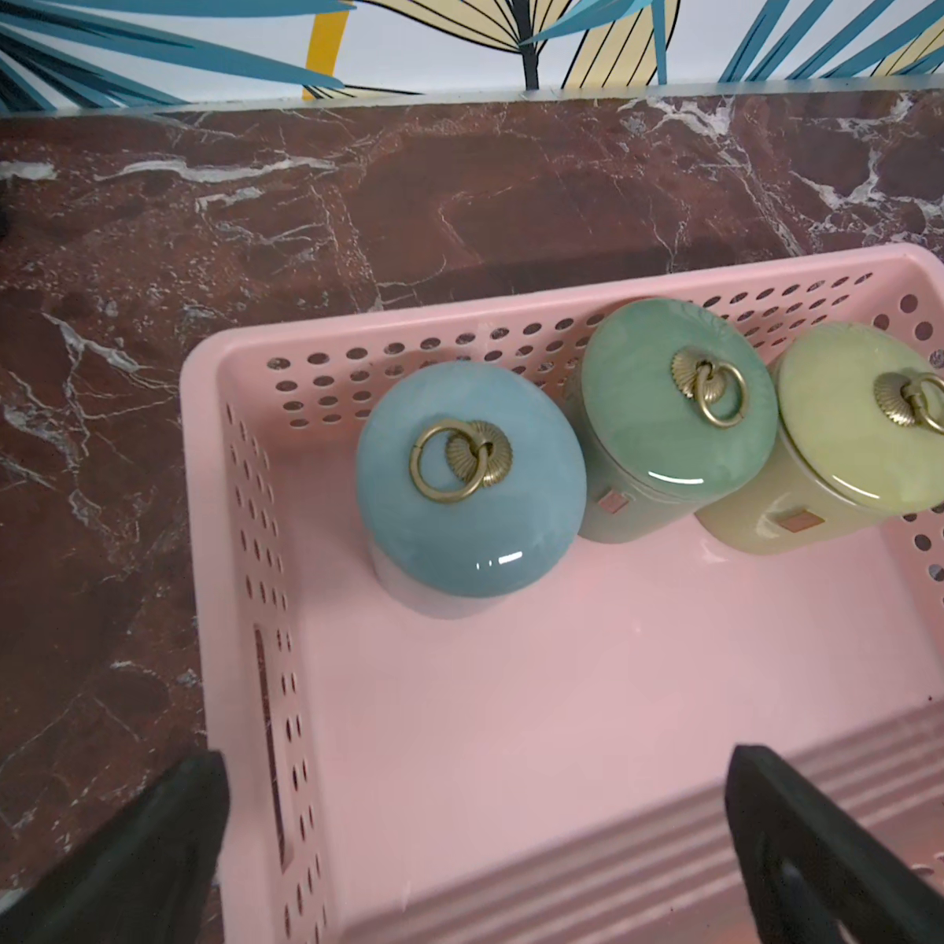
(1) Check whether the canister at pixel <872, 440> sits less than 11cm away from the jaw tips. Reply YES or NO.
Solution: NO
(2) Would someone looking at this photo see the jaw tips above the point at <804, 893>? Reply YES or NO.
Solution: YES
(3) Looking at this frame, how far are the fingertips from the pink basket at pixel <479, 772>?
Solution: approximately 15.1cm
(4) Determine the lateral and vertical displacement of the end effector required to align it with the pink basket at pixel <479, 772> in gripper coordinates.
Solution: right 0.2cm / down 12.4cm
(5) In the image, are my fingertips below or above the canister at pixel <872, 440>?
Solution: below
